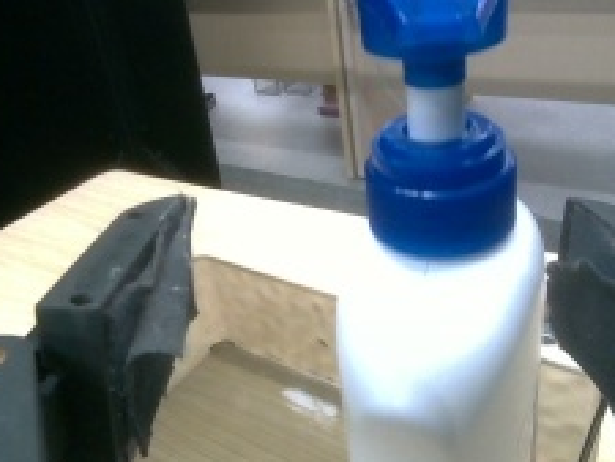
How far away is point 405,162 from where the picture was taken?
0.132 m

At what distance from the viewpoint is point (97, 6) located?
140.9 cm

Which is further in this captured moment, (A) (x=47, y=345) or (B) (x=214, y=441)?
(B) (x=214, y=441)

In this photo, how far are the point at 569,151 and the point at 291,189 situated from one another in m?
0.927

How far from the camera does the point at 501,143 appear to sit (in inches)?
5.25

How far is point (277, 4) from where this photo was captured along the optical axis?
173.4 cm

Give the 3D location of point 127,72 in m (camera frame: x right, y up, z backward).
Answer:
(-0.464, 0.410, -1.517)

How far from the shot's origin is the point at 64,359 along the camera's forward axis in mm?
71

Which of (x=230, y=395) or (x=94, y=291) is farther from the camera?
(x=230, y=395)

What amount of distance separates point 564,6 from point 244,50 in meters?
0.978

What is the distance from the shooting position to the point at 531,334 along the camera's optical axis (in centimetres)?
14.1

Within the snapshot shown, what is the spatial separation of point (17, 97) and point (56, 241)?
3.153 ft

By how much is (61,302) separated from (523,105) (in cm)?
243.1

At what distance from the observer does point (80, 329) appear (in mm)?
69

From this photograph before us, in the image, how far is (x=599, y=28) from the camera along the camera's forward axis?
1341 mm

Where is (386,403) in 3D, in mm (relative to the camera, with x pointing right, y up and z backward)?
(17, -36, -126)

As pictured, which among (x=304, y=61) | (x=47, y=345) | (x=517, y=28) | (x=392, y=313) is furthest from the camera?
(x=304, y=61)

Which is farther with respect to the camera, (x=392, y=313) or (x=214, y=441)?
(x=214, y=441)

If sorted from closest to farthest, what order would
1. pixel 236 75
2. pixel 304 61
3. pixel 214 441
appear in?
pixel 214 441 → pixel 304 61 → pixel 236 75

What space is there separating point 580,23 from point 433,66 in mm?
1457

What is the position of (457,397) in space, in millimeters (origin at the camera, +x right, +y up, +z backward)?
(31, -34, -124)

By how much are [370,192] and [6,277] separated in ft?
1.690

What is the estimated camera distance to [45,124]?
1.469m
